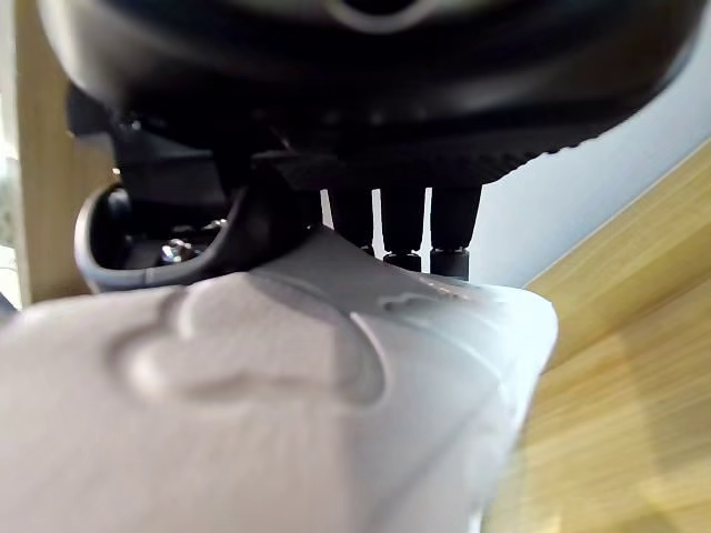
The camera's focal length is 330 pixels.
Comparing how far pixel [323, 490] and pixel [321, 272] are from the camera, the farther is pixel [321, 272].
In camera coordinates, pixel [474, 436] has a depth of 5.6 cm.
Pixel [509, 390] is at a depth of 6.4 cm.
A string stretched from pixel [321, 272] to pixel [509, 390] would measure 4.3 cm.
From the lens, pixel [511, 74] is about 4.3 cm away.
